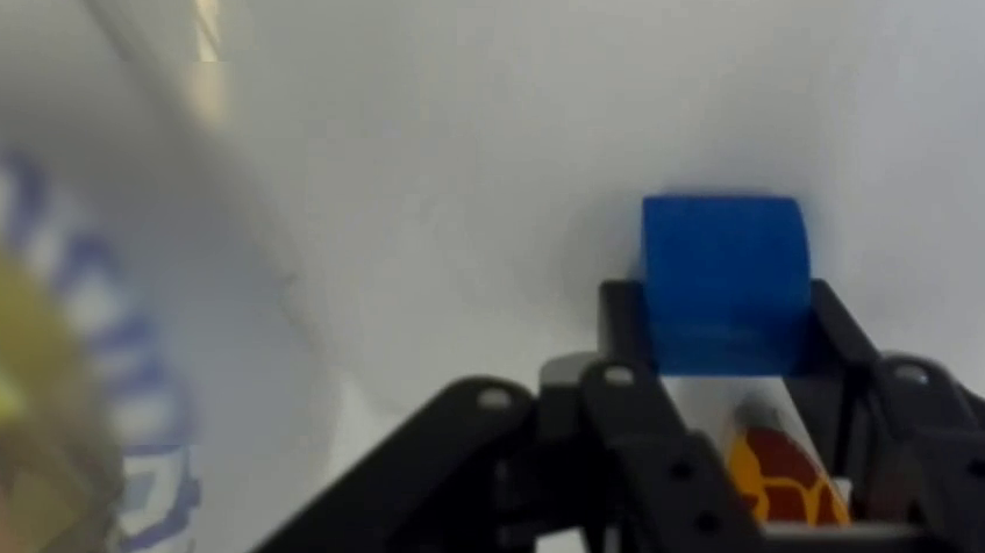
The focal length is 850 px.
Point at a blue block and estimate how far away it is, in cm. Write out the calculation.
Location: (722, 242)
Edge pixels: (726, 196), (726, 374)
Size in pixels = 374 - 196 = 178 px
True size: about 3.3 cm
Distance from the camera = focal length * true size / size in pixels = 850 * 3.3 / 178 = 15.8 cm
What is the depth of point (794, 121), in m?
0.161
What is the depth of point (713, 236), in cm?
15.9
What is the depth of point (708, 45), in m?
0.157
